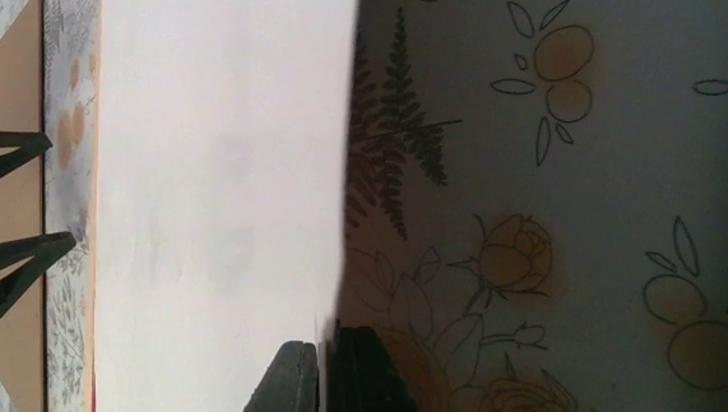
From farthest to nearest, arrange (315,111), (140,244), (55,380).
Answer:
(55,380) → (140,244) → (315,111)

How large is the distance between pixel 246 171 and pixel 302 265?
0.150 ft

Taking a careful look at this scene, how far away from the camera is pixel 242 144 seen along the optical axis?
0.204 m

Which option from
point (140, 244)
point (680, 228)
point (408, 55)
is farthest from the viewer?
point (140, 244)

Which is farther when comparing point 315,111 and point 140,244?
point 140,244

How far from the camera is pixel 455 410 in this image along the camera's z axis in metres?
0.140

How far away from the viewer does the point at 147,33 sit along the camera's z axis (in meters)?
0.258

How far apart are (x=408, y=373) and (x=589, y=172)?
7.1 cm

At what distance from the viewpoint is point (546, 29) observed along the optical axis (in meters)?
0.118

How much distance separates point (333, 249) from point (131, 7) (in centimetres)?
19.0

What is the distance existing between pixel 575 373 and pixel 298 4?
134 mm

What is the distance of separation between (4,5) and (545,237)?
27.90 inches

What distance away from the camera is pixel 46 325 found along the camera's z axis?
1.501 feet

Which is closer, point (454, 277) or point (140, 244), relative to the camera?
point (454, 277)

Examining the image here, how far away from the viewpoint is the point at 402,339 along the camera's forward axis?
0.151 metres

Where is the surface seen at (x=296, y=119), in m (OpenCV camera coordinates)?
(-0.023, -0.029, 0.181)

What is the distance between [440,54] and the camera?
0.138 meters

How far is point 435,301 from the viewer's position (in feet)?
0.467

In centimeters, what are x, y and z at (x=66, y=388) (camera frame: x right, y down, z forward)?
(-23.2, 14.2, 41.1)

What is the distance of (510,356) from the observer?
128mm

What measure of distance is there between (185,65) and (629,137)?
0.186 metres

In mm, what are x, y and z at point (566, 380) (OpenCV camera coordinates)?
(41, 36, 119)

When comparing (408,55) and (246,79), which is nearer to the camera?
(408,55)
